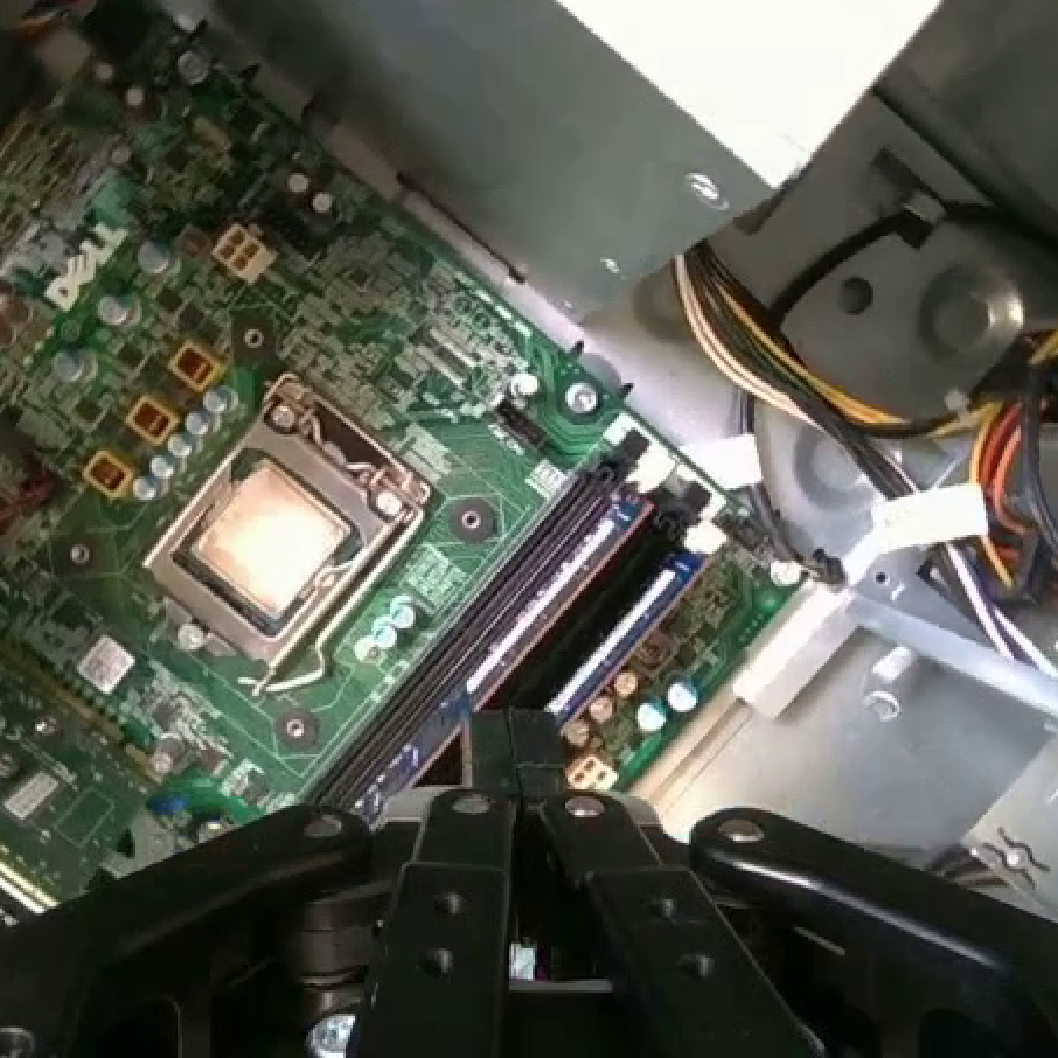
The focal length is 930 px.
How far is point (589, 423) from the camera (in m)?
0.247
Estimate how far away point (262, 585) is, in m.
0.246
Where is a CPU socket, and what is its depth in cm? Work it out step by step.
Pixel: (307, 507)
Endpoints: (208, 627), (365, 432)
Size in pixels = √((365 - 208)² + (627 - 432)²) = 250 px
Real size ≈ 6.7 cm
Distance from the camera = focal length × real size / size in pixels = 930 × 6.7 / 250 = 24.9 cm
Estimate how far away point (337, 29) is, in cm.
17.3
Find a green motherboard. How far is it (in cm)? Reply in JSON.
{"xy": [213, 437], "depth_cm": 24.5}
